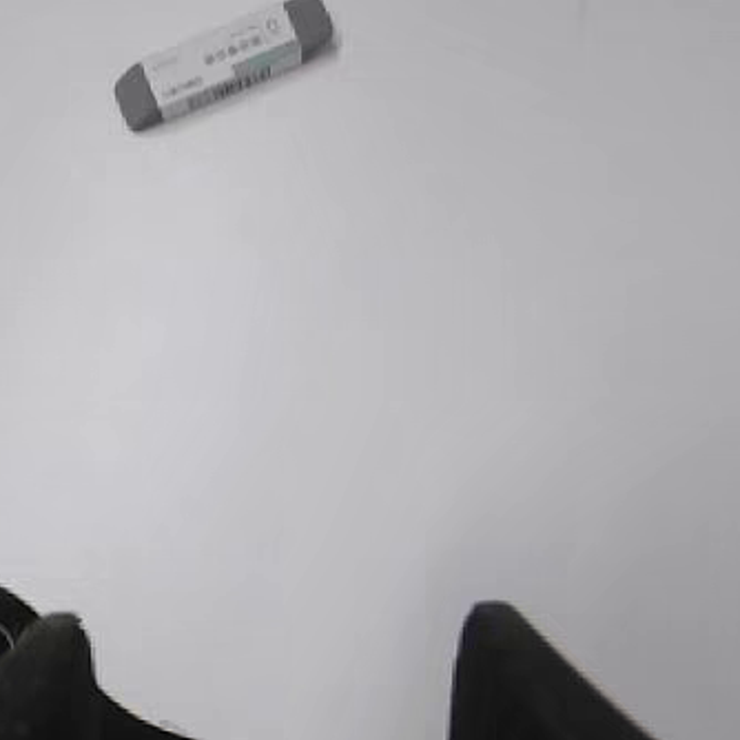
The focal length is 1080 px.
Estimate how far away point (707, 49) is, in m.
0.31
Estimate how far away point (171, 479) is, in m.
0.30
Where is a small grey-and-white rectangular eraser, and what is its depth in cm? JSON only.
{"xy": [231, 58], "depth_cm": 30.4}
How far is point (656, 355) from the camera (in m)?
0.30
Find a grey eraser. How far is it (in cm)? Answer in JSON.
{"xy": [142, 107], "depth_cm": 30.6}
